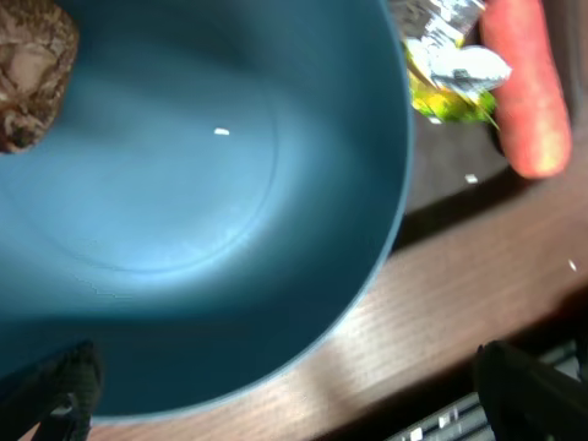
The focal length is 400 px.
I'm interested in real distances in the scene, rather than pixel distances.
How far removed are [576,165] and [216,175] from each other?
20.6cm

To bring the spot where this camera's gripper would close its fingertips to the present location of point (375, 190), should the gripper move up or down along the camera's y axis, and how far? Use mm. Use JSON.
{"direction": "up", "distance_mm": 46}

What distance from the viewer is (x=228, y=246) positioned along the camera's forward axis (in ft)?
0.618

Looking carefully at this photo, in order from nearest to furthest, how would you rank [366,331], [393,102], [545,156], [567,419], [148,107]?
[567,419] → [393,102] → [148,107] → [545,156] → [366,331]

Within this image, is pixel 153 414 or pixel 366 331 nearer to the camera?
pixel 153 414

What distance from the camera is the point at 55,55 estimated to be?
0.143 metres

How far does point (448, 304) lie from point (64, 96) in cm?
22.4

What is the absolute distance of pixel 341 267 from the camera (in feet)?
0.536

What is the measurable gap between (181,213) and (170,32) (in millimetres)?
75

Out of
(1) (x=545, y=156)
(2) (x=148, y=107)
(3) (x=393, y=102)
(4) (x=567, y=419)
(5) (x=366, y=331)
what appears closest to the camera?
(4) (x=567, y=419)

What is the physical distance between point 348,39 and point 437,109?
5.8 centimetres

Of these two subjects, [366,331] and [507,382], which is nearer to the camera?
[507,382]

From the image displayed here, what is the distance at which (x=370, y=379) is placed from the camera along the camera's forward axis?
0.792ft

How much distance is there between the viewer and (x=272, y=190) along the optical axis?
0.606ft

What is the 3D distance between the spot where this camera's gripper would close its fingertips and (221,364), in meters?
0.076

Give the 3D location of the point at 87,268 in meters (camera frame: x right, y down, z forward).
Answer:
(-0.092, 0.021, 0.175)

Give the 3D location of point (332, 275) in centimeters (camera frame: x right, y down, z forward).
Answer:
(1.6, 2.3, 16.5)

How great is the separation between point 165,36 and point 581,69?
212 mm

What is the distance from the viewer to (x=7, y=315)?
0.513 feet

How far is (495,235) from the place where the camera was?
231 millimetres

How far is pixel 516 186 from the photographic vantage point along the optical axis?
21.3cm

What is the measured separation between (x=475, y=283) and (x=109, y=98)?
21.8cm

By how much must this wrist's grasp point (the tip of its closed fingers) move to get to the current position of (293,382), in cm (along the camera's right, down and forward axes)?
(0.1, 6.0, 13.4)

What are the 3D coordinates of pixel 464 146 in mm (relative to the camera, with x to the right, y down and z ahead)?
(88, -38, 205)

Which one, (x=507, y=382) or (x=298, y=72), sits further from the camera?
(x=298, y=72)

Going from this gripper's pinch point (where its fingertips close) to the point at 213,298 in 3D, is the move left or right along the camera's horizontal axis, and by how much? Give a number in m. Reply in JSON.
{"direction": "left", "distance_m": 0.037}

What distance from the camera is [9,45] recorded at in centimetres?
13.7
